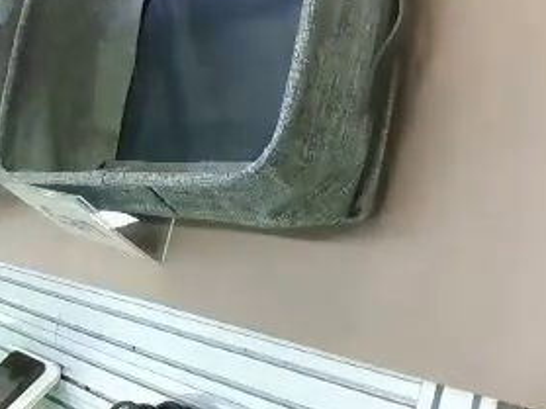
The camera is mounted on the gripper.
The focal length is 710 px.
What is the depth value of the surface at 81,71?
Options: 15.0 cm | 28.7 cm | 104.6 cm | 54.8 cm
54.8 cm
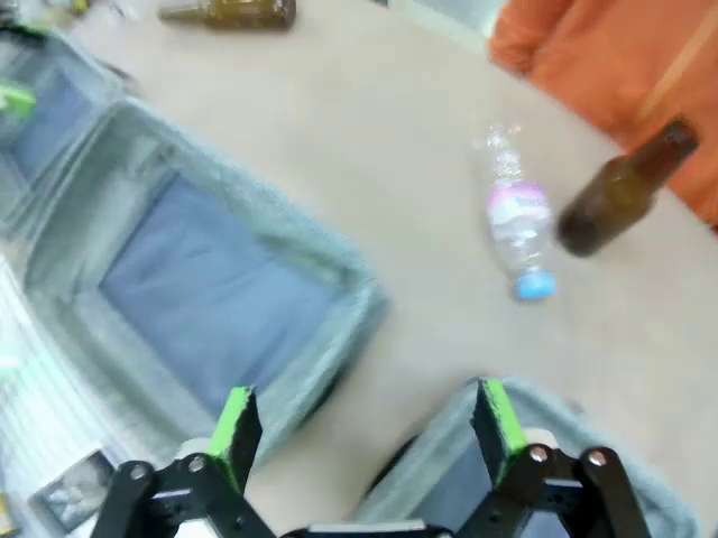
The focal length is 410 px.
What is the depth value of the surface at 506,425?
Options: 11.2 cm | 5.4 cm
11.2 cm
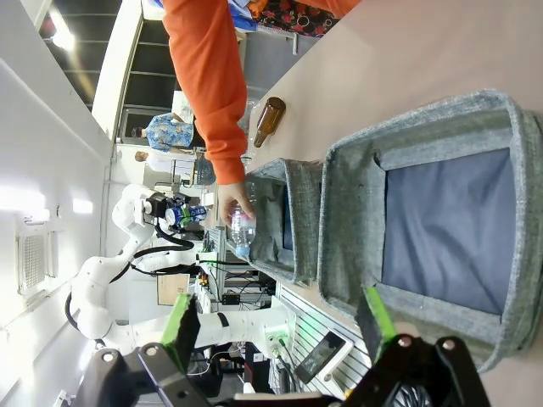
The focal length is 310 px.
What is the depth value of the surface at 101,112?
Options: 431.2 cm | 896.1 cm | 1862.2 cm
431.2 cm
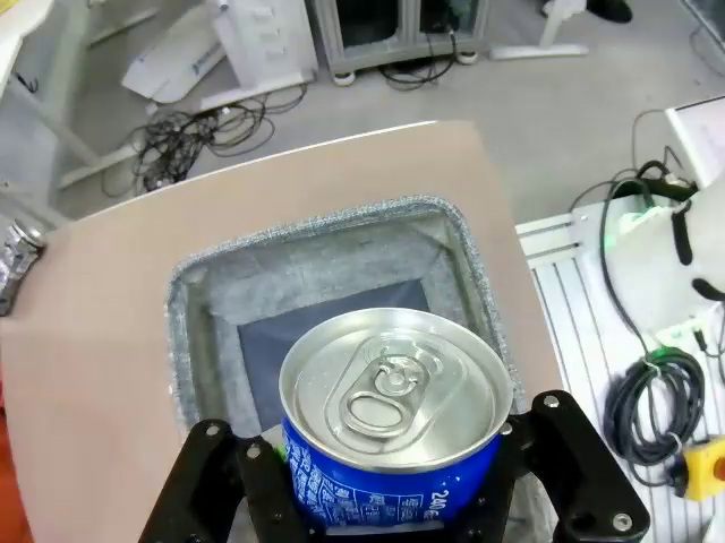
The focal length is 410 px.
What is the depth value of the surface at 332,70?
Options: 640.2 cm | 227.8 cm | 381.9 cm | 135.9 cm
135.9 cm
